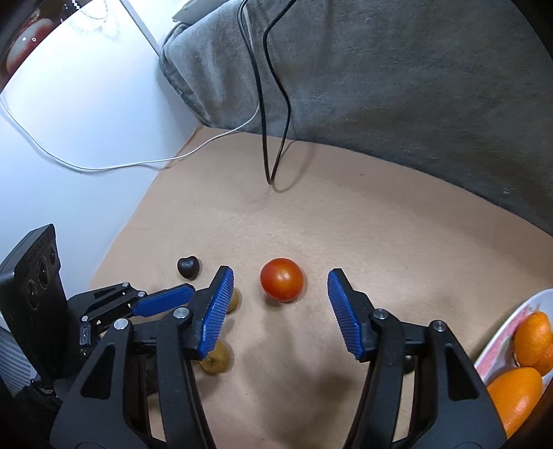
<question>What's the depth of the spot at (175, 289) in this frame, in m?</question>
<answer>approximately 0.156 m</answer>
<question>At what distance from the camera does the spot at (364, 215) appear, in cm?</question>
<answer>approximately 16.8 cm</answer>
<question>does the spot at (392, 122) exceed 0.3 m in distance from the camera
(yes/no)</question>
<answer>no</answer>
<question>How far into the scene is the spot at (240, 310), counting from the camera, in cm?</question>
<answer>approximately 16.5 cm</answer>
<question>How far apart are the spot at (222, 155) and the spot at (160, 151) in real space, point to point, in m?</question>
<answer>approximately 0.141 m</answer>
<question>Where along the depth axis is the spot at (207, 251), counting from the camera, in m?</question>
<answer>approximately 0.211 m</answer>
